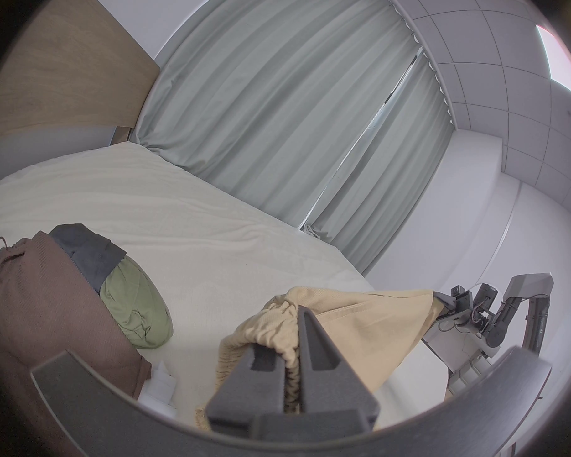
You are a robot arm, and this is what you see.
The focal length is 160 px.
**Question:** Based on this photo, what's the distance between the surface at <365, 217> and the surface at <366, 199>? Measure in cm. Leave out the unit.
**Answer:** 21.0

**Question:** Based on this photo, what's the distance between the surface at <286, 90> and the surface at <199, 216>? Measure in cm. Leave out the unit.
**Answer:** 97.2

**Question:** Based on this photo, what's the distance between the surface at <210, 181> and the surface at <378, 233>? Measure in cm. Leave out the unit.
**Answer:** 181.3

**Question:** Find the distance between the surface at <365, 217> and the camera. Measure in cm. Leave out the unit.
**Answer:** 164.6

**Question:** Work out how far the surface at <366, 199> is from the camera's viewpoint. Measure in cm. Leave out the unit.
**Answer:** 154.7

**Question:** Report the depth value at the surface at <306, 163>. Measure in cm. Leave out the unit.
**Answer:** 115.4

